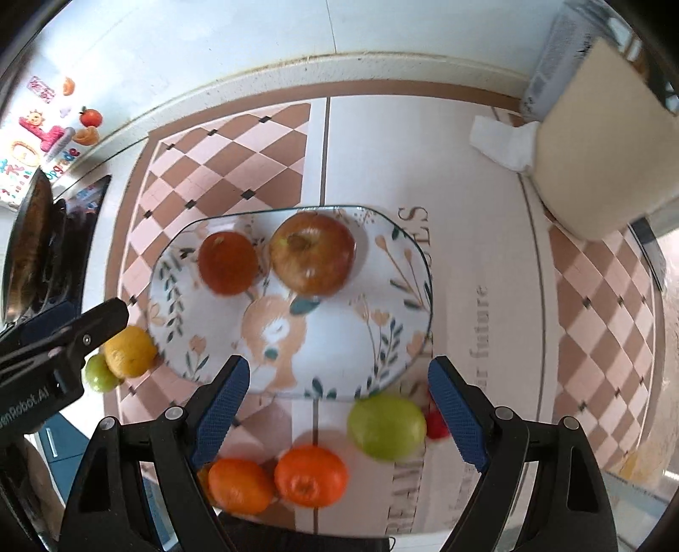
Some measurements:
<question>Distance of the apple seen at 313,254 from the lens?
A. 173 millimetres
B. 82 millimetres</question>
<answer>A</answer>
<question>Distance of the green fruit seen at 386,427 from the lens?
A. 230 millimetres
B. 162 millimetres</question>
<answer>B</answer>
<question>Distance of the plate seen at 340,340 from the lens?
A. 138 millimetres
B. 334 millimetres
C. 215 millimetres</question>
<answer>C</answer>
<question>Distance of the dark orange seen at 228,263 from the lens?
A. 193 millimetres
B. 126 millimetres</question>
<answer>A</answer>
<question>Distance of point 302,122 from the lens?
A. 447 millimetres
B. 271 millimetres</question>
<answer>B</answer>
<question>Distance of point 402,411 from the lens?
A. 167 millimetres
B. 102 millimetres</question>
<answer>A</answer>
